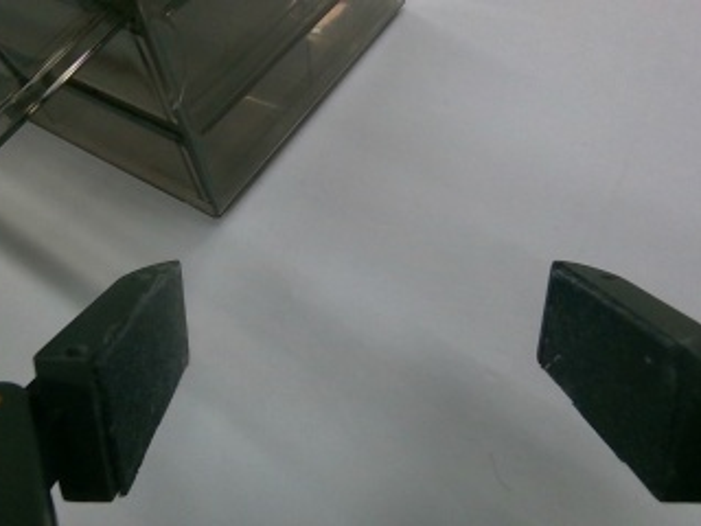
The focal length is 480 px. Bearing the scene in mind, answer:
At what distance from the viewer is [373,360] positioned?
140 millimetres

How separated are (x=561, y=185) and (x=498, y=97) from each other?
4.8 centimetres

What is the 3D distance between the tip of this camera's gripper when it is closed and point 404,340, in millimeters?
37

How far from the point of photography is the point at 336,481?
0.405 feet

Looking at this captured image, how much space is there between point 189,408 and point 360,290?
62 mm

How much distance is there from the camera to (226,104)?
13.8cm

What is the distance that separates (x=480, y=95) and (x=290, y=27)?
84mm

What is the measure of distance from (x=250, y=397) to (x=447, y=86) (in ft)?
0.477

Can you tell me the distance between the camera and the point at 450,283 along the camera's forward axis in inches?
6.01

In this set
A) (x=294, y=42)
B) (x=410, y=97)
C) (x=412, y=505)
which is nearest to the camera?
(x=412, y=505)

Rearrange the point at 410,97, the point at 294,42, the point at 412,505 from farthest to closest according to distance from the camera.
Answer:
the point at 410,97 > the point at 294,42 > the point at 412,505

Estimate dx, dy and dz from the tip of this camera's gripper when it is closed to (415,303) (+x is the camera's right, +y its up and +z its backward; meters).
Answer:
(0.017, -0.006, -0.036)

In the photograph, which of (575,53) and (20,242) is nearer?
(20,242)

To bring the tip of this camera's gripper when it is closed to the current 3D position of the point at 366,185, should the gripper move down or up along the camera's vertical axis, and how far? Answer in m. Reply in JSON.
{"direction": "up", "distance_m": 0.035}

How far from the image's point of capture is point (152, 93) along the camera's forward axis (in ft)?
0.396

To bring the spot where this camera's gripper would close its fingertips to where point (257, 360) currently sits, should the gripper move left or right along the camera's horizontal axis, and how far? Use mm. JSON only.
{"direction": "left", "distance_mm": 31}

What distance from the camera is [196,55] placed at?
11.9 centimetres

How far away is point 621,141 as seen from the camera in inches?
7.18

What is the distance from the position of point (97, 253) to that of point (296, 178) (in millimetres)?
74

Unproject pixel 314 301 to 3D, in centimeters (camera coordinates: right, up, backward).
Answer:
(-1.1, -1.2, -15.0)

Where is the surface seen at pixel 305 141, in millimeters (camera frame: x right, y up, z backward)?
(-18, 47, -184)

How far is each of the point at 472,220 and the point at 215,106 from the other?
9.1 cm

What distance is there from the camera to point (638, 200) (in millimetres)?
168

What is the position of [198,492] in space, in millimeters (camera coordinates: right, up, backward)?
(-40, -60, -122)

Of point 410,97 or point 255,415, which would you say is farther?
point 410,97

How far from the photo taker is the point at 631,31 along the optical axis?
215 millimetres

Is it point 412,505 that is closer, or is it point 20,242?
point 412,505
